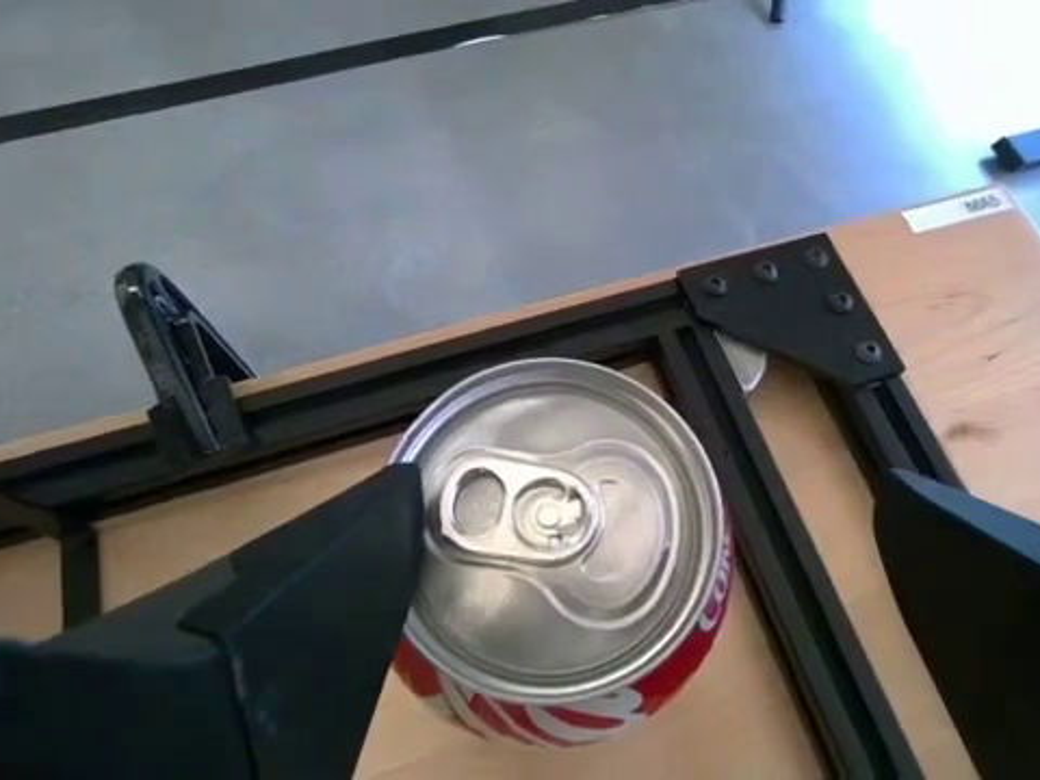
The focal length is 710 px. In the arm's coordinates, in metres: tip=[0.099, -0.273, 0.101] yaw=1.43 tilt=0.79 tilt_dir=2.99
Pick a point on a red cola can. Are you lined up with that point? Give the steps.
Red cola can: at (577, 575)
Spot straight below the gripper: (654, 511)
Error right in the picture ~ -0.012 m
Error up in the picture ~ -0.010 m
Picture right, in the arm's axes = (cos(yaw), sin(yaw)) = (cos(1.43), sin(1.43)) = (0.140, 0.990)
Picture up, in the arm's axes = (-sin(yaw), cos(yaw)) = (-0.990, 0.140)
Move = error right * picture right + error up * picture up = -0.012 * (0.140, 0.990) + (-0.010) * (-0.990, 0.140) = (0.008, -0.013) m
Goal = tip + move = (0.099, -0.273) + (0.008, -0.013) = (0.107, -0.286) m
Length of the move = sqrt(0.008**2 + (-0.013)**2) = 0.015 m
Lined up (within 0.02 m)? 0.015 < 0.02, so yes
